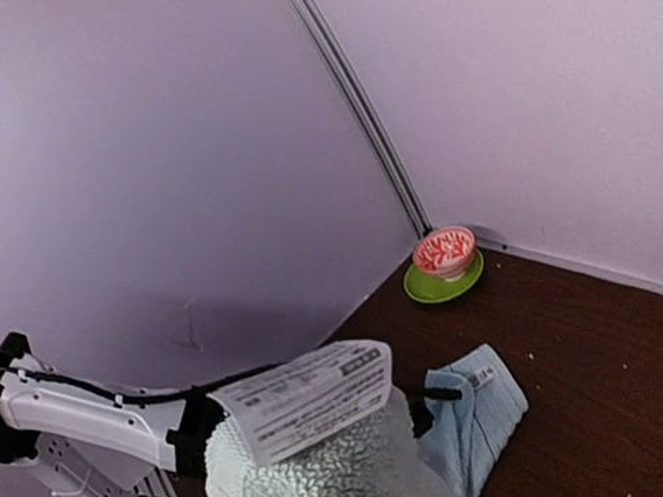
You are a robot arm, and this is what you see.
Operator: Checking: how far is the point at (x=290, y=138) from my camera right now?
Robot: 80.7 cm
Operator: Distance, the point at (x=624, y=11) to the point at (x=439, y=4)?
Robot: 26.4 cm
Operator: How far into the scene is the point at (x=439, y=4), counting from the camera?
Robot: 58.1 cm
